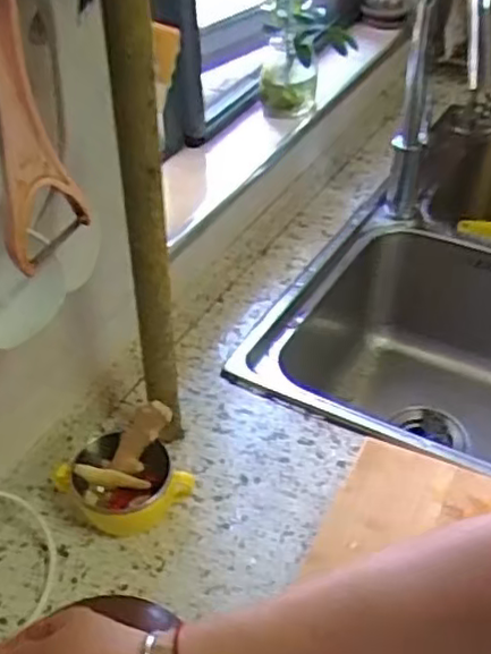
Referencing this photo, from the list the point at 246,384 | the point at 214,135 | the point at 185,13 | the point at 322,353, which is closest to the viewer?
the point at 246,384

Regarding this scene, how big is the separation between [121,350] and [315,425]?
222mm

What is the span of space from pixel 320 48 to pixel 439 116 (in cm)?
32.4

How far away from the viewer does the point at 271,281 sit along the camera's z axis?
0.95 meters

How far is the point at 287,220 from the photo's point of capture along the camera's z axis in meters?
1.04

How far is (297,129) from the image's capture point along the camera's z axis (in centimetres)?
105.5

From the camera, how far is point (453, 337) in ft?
3.65

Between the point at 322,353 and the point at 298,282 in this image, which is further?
the point at 322,353

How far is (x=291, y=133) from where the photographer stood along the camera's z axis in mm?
1044

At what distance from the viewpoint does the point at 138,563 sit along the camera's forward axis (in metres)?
0.64

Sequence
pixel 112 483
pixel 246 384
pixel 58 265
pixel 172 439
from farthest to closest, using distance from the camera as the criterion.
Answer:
pixel 246 384 → pixel 172 439 → pixel 112 483 → pixel 58 265

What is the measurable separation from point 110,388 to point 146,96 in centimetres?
33.1

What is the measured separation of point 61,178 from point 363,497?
0.40 metres

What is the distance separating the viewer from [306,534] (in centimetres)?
67.0

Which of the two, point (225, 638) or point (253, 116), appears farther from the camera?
point (253, 116)

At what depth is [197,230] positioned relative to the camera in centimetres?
89.1

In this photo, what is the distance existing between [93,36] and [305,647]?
0.42 metres

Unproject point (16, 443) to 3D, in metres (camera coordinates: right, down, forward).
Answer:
(-0.220, 0.112, 0.686)

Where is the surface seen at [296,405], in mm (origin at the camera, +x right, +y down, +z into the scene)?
(55, 85, 786)

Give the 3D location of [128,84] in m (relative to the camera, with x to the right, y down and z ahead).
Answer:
(-0.080, -0.164, 0.520)

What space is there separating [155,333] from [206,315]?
0.23 m

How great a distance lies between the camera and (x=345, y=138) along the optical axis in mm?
1144

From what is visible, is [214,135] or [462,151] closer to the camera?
[214,135]
